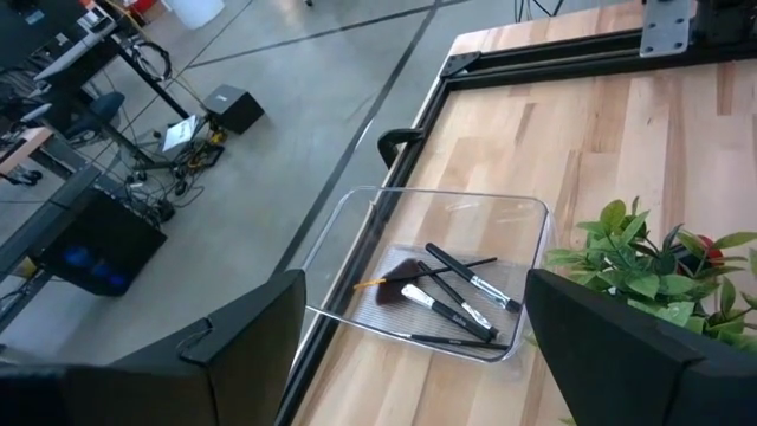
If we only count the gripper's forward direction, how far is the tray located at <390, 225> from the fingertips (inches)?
16.0 in
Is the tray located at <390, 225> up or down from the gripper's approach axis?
down
